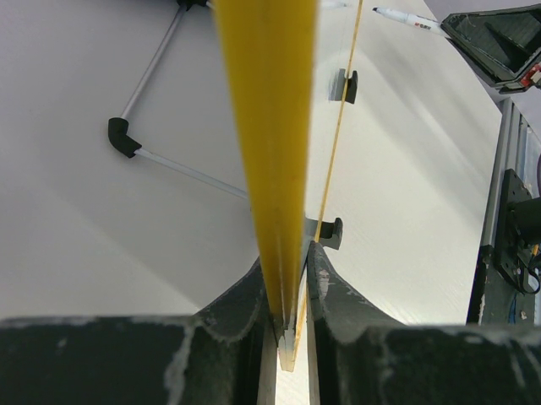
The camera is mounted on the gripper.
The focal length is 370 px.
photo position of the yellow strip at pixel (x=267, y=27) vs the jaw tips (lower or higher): higher
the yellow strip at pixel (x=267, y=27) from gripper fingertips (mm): 115
